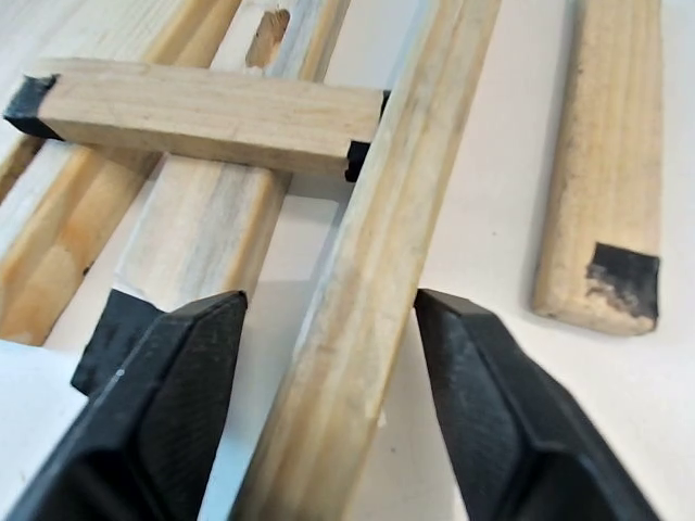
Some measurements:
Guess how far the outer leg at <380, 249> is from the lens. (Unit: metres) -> I'd say 0.086 metres.
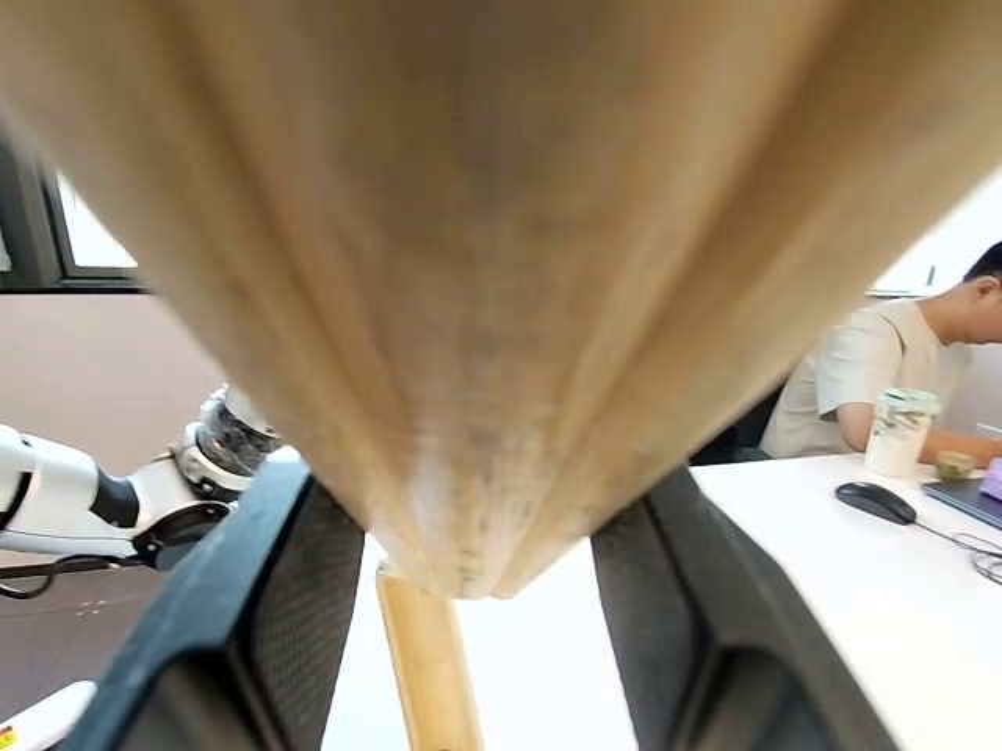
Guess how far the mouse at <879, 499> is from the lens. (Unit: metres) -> I'd say 0.675 metres.
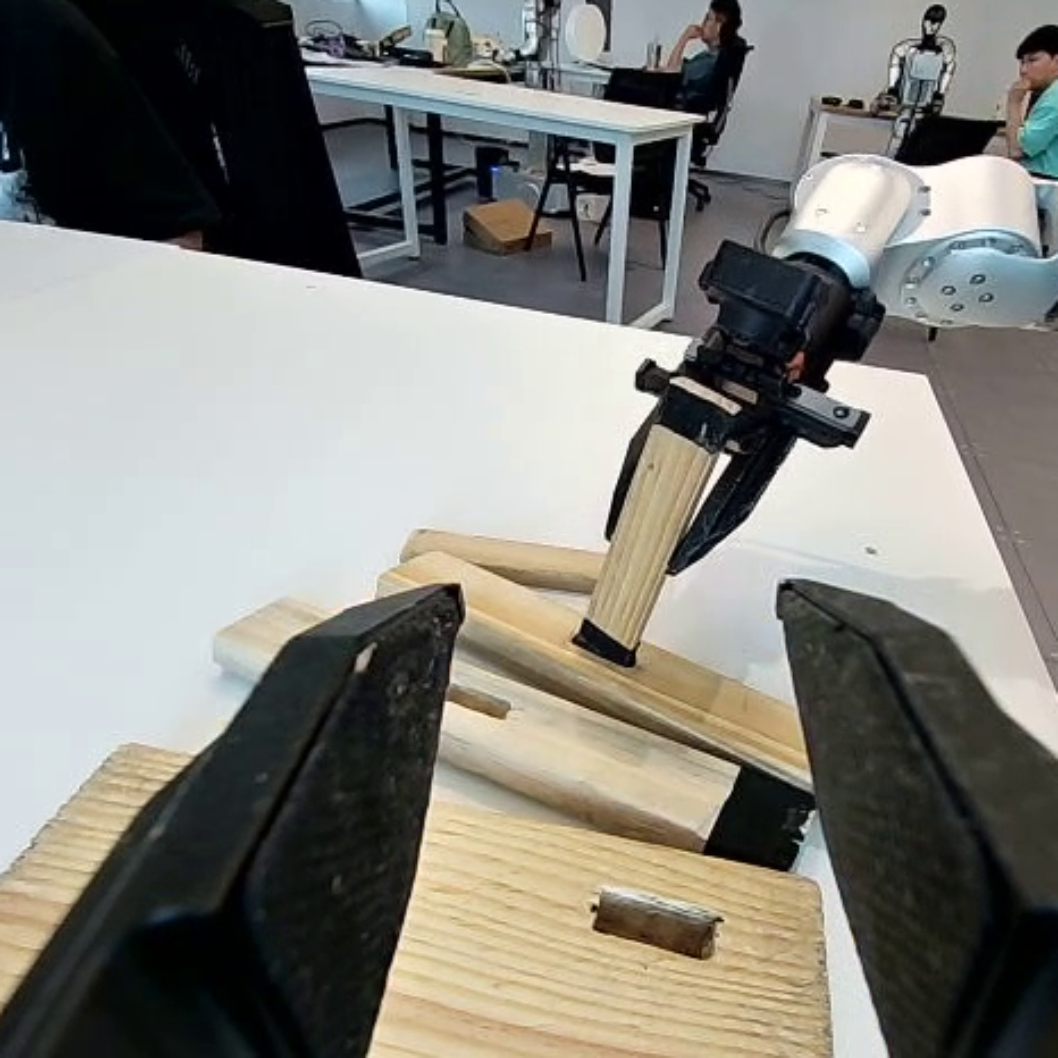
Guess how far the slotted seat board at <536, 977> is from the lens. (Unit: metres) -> I'd say 0.192 metres.
